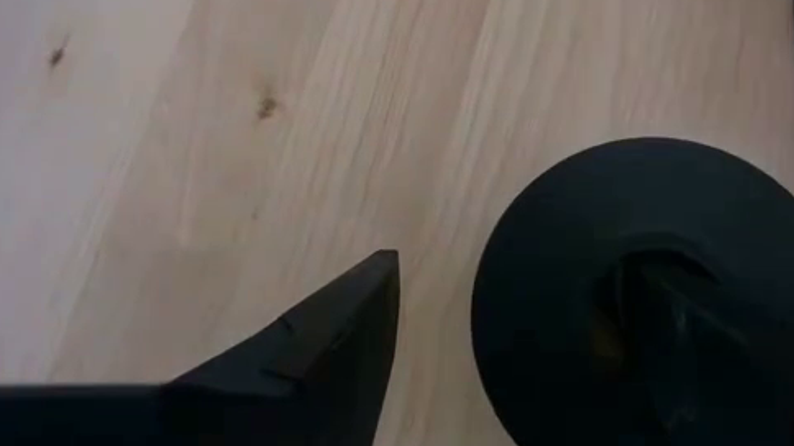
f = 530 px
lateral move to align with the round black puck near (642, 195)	right 0.024 metres
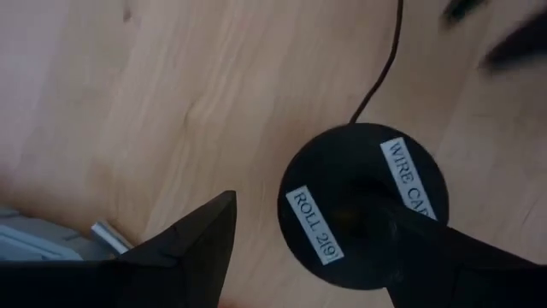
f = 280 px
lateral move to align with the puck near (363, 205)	right 0.023 metres
